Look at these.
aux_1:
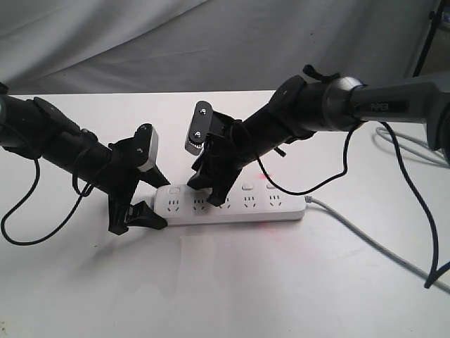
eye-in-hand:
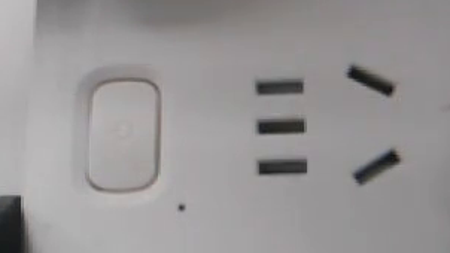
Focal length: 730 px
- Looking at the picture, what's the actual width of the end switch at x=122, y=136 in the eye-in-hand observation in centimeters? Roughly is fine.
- The end switch at x=122, y=136 in the eye-in-hand observation is roughly 1 centimetre across.
